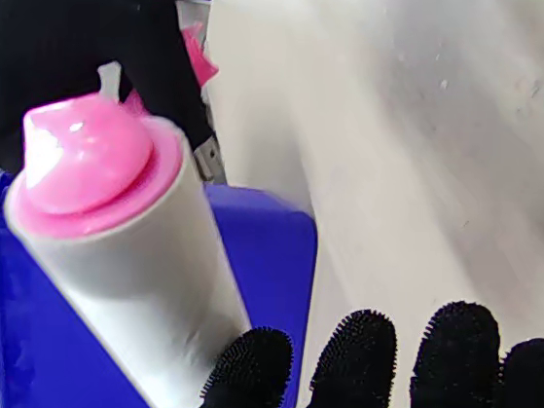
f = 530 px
The real-world distance between pixel 206,5 and pixel 513,126 is approximately 85.9 cm.
Comparing pixel 536,145 and pixel 286,204, the smaller distance from the camera belongs to pixel 536,145.
Pixel 19,116 sits 19.2 cm from the camera.
The z-distance from the camera to pixel 275,217 is 43.7 cm.
The distance between the lens and pixel 206,5 is 100.8 cm.
